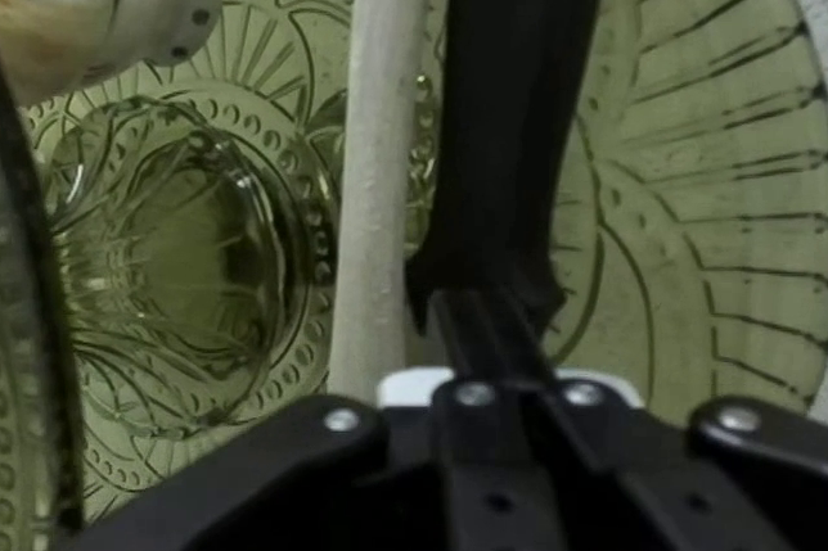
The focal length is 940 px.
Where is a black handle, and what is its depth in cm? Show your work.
Location: (529, 22)
Endpoints: (445, 45), (585, 63)
Size in the image = √((585 - 445)² + (63 - 45)²) = 141 px
Real size ≈ 2.7 cm
Distance from the camera = focal length · real size / size in the image = 940 · 2.7 / 141 = 18.0 cm
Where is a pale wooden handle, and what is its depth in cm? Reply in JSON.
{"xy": [382, 99], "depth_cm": 18.3}
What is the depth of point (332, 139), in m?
0.23
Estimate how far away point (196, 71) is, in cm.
25.2
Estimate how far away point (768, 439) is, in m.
0.12
